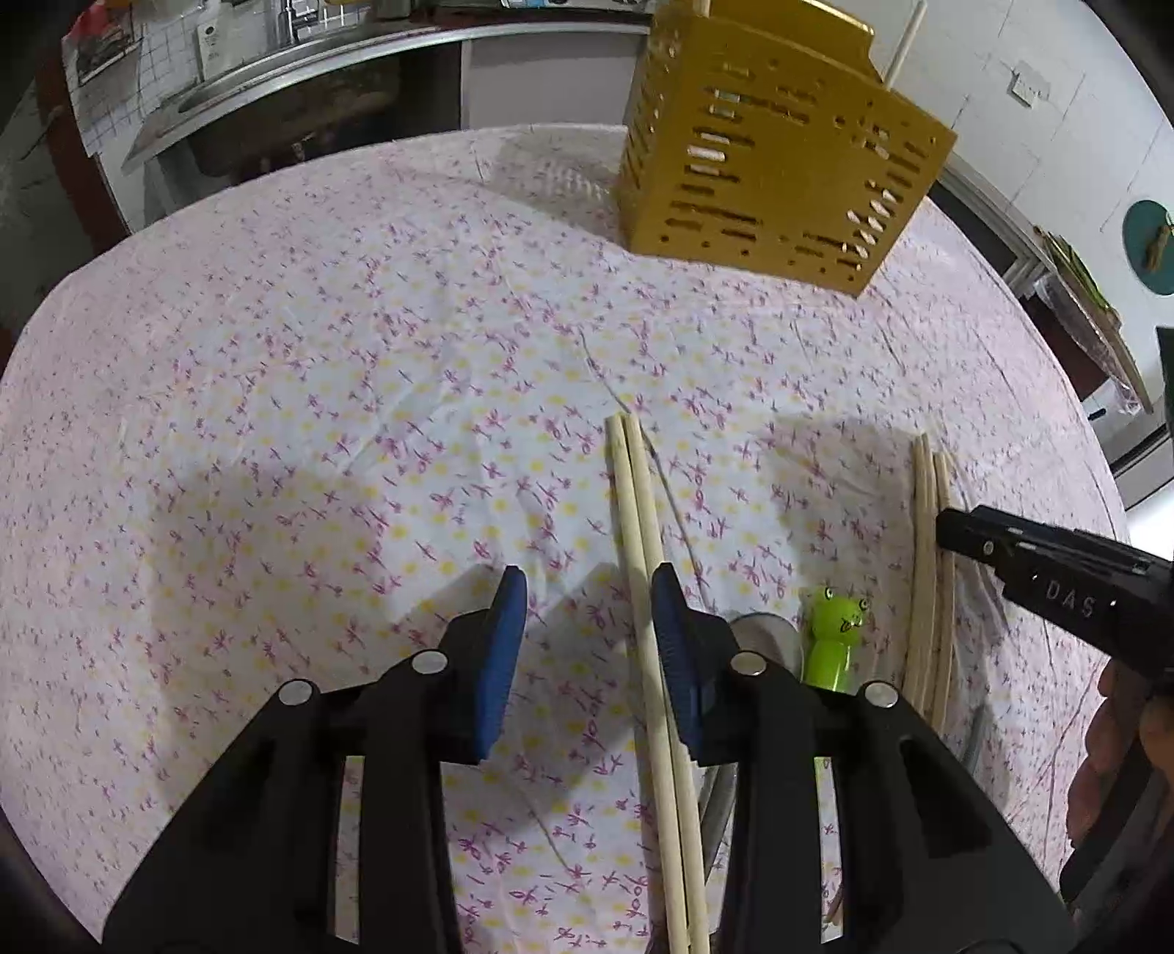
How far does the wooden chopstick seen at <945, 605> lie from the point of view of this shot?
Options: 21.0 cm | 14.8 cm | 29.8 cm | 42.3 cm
14.8 cm
